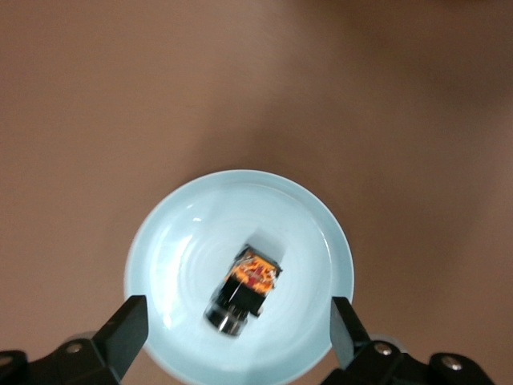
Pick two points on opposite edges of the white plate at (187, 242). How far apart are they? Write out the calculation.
True size ≈ 18.5 cm
Edge pixels: (125, 277), (353, 277)
Size in the image = 353 − 125 = 228 px
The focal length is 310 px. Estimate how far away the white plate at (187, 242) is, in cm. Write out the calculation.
Distance = focal length × true size / size in the image = 310 × 18.5 / 228 = 25.2 cm
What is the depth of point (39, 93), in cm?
25.0
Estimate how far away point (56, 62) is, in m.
0.250
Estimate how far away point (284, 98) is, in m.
0.266
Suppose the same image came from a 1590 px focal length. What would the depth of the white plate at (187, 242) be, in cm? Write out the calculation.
Distance = focal length × true size / size in the image = 1590 × 18.5 / 228 = 129.0 cm
